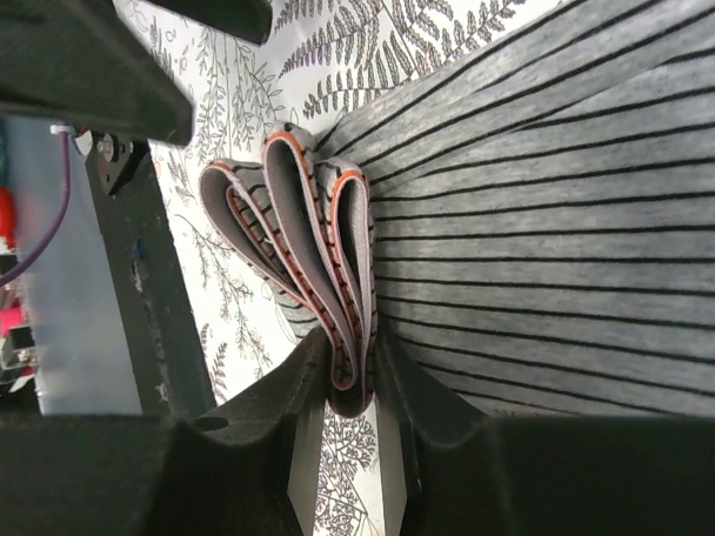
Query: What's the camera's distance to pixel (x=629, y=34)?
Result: 100 millimetres
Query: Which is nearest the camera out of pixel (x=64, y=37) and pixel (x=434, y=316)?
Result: pixel (x=64, y=37)
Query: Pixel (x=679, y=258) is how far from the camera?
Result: 97 millimetres
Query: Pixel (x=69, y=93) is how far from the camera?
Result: 105 millimetres
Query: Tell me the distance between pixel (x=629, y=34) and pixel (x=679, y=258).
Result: 49 millimetres
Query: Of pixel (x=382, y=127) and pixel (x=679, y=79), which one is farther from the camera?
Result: pixel (x=382, y=127)
